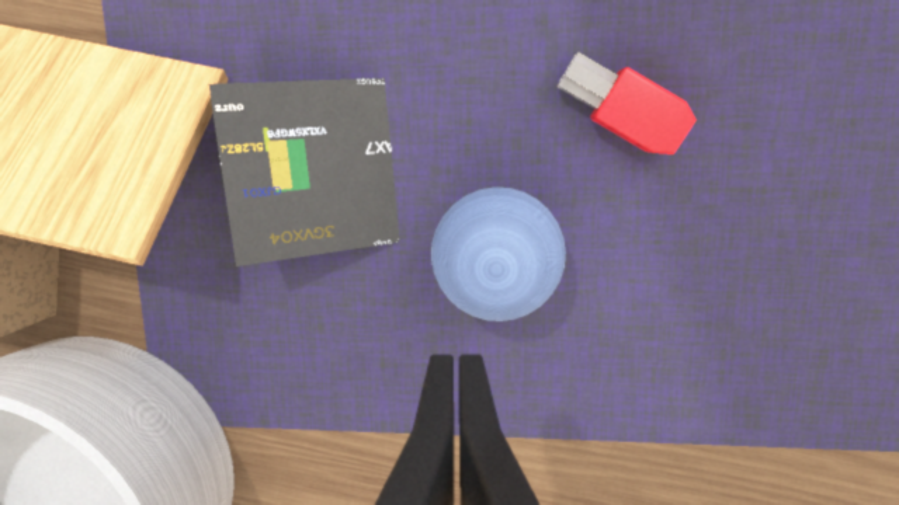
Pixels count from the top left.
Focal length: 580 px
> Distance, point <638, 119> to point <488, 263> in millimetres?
68 mm.
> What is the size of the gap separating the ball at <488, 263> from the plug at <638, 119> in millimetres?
32 mm.
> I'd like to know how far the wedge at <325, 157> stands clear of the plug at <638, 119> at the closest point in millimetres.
58 mm.
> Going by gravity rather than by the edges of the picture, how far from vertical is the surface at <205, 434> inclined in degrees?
5 deg.
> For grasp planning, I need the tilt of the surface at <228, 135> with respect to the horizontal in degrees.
30 deg.
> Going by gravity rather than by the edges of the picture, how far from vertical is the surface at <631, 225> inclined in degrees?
90 deg.
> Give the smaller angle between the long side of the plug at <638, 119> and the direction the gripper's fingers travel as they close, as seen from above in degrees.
30 deg.
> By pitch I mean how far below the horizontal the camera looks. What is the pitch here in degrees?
77 deg.
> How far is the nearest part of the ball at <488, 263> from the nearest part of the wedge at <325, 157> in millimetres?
20 mm.
